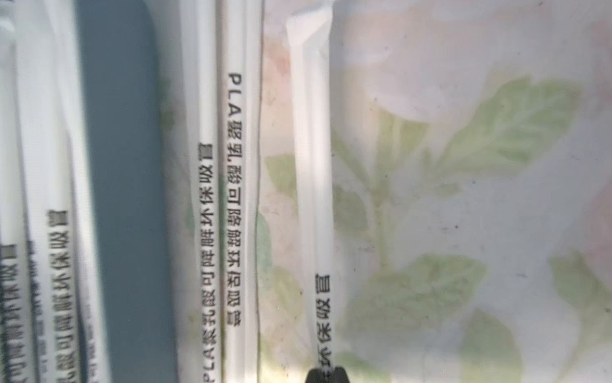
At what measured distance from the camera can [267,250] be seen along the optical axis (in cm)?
11.0

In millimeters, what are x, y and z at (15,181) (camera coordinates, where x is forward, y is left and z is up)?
(108, 108, 3)

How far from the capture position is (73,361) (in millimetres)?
109

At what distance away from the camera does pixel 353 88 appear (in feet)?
0.351

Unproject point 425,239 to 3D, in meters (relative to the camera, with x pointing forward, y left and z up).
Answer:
(0.105, -0.047, -0.018)

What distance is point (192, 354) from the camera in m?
0.113

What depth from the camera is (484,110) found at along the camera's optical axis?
103 mm

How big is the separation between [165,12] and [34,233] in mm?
92

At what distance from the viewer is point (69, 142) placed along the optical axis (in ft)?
0.345

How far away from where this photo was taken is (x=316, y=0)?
0.353ft

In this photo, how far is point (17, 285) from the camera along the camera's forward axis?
0.110 metres

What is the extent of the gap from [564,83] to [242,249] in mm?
134

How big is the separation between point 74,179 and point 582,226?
7.62 inches

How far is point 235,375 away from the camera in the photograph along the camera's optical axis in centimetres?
11.0

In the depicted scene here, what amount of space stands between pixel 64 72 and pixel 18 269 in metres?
0.073

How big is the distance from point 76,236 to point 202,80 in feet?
0.242

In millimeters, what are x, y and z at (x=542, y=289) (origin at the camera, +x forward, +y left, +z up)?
(102, -94, -36)

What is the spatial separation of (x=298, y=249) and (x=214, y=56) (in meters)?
0.076
